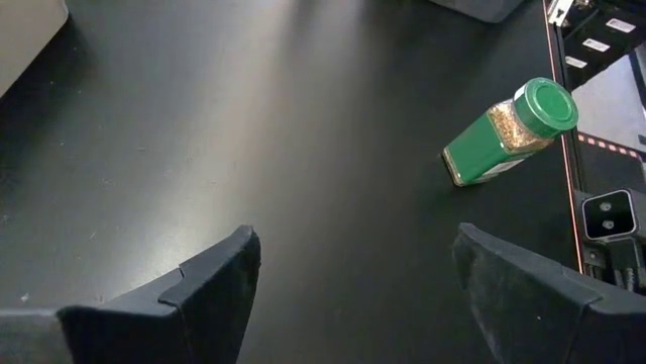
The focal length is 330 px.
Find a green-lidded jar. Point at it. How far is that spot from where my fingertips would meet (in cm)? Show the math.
Where the fingertips would meet: at (356, 242), depth ≈ 11.0 cm
Green-lidded jar: at (523, 121), depth ≈ 23.6 cm
Ahead = object depth − fingertip depth = 23.6 − 11.0 = 12.6 cm
Right of the fingertips ≈ 13.4 cm
Down from the fingertips ≈ -6.5 cm
Distance = √(ahead² + right² + down²) = √(12.6² + 13.4² + (-6.5)²) = 19.5 cm
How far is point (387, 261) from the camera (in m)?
0.273
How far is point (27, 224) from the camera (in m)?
0.222
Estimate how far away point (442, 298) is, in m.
0.271
